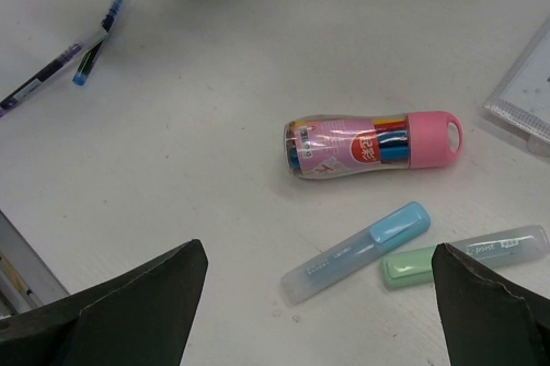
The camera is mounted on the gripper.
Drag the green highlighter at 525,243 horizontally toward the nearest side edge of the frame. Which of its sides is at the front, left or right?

right

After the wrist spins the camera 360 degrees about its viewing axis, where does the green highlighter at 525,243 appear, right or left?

right

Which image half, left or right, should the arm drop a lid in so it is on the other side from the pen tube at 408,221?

left

